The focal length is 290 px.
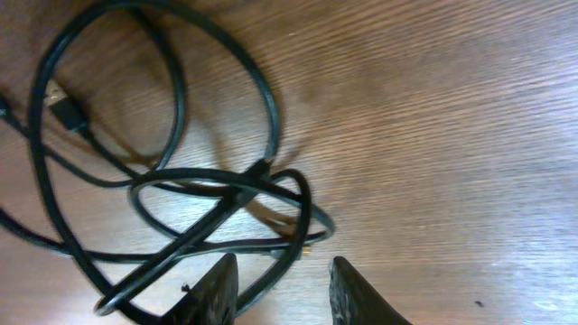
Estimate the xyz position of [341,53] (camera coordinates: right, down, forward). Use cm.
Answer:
(2.5, -4.9, 13.2)

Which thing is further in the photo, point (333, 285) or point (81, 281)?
point (81, 281)

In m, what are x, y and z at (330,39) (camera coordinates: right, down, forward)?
(0.019, -0.055, 0.130)

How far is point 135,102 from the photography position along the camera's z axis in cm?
17.9

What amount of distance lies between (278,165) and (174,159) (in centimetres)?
7.3

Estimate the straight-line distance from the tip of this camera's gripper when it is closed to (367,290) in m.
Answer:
0.032

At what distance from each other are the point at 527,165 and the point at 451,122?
42 millimetres

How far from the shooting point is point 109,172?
0.223m

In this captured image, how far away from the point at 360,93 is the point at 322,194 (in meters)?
0.067

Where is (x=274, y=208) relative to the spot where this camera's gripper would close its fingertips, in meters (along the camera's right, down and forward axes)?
(-0.008, -0.003, 0.102)

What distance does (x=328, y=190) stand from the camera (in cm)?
17.7

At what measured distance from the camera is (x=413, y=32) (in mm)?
120

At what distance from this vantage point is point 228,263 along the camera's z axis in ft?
0.276

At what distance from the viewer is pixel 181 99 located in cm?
16.5

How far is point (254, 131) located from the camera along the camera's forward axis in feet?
0.549

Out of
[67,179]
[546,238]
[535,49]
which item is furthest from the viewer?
[67,179]

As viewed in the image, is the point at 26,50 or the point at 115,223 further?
the point at 115,223

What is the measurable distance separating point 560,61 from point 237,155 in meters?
0.156

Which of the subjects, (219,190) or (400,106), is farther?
(219,190)

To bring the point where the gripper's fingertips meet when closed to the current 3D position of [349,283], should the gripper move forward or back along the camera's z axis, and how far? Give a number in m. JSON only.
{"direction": "back", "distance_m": 0.022}

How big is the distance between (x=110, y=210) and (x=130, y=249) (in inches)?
1.94

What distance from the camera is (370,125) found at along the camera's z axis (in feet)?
0.481

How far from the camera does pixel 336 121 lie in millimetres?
151

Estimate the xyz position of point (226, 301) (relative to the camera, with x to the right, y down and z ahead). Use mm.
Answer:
(-16, 37, 77)

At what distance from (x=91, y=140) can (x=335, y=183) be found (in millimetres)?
169

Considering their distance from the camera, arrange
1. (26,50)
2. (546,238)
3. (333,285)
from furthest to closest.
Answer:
(26,50) > (546,238) > (333,285)

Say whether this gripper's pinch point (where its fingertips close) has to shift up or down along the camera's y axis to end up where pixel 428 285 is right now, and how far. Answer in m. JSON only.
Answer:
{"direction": "down", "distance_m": 0.049}
